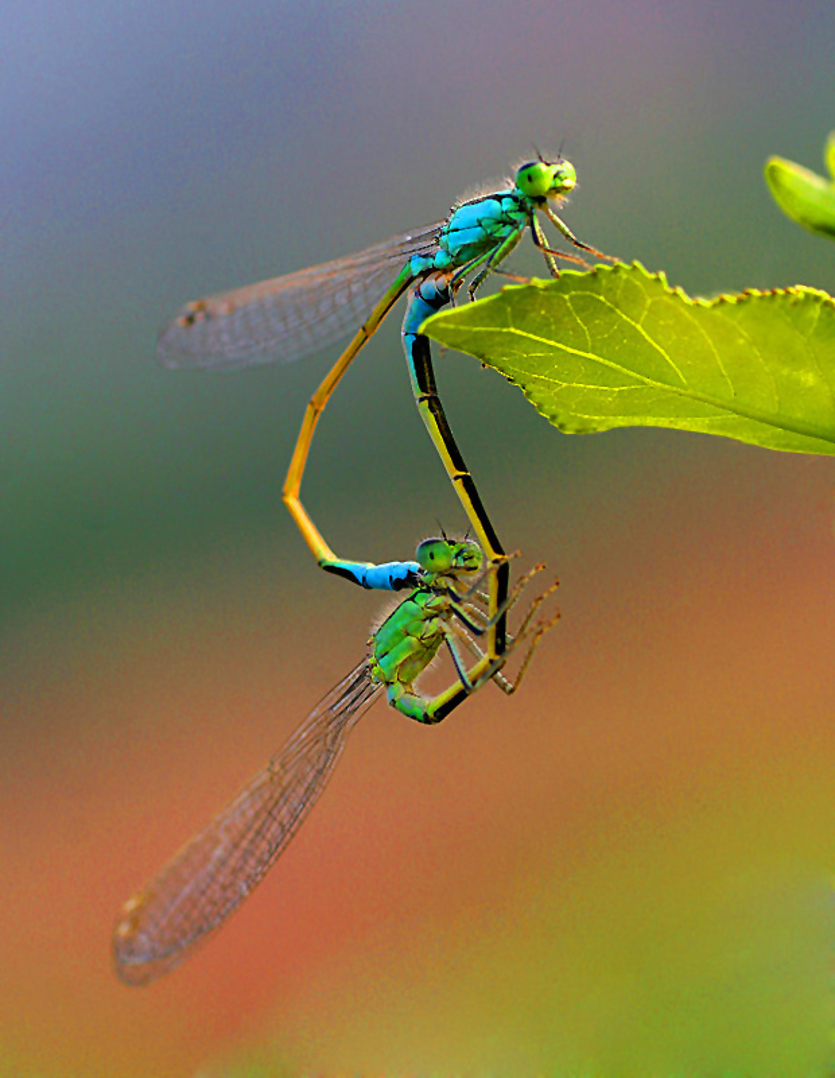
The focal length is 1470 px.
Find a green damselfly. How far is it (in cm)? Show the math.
Pixel: (365, 305)
Edge pixels: (284, 483), (575, 179)
Apparent size = sqrt((575 - 284)^2 + (483 - 179)^2) = 421 px
Real size ≈ 1.8 cm
Depth = focal length * real size / apparent size = 1470 * 1.8 / 421 = 6.3 cm
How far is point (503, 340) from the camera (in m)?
0.039
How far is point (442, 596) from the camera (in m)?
0.053
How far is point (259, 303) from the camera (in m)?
0.069
